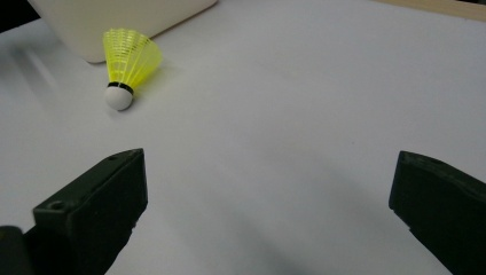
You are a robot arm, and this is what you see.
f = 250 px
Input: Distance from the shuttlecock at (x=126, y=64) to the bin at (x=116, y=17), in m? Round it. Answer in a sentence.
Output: The distance of the bin at (x=116, y=17) from the shuttlecock at (x=126, y=64) is about 0.10 m.
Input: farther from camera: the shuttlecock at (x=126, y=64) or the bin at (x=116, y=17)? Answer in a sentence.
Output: Of the shuttlecock at (x=126, y=64) and the bin at (x=116, y=17), the more remote from the camera is the bin.
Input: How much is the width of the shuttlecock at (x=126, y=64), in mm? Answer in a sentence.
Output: To grasp the shuttlecock at (x=126, y=64), the gripper must open about 50 mm.
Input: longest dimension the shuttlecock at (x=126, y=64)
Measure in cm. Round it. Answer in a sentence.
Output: Based on the photo, the length of the shuttlecock at (x=126, y=64) is estimated at 7 cm.
